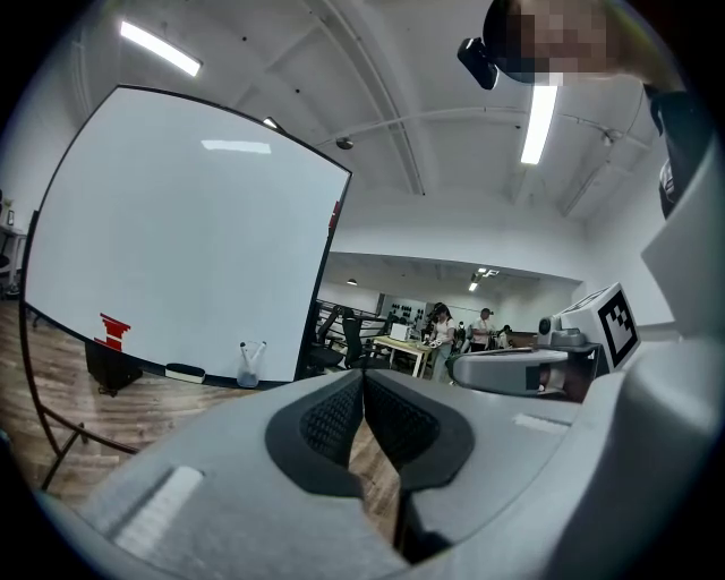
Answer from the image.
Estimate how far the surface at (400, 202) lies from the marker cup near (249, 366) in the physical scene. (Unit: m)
3.47

